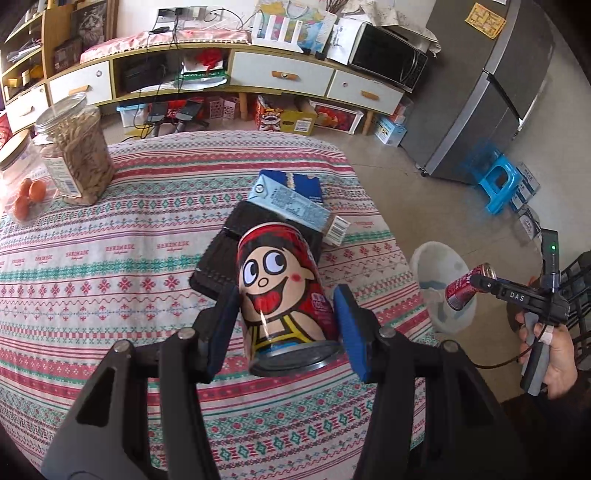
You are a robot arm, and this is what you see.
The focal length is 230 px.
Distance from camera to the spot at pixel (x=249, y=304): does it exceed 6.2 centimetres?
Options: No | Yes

Yes

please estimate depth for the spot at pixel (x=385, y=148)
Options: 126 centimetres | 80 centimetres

126 centimetres

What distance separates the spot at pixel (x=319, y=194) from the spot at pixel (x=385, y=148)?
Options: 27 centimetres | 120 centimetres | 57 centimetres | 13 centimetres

120 centimetres

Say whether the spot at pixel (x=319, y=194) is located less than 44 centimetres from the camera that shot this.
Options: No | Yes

Yes

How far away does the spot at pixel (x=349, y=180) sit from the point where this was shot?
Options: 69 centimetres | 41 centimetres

41 centimetres

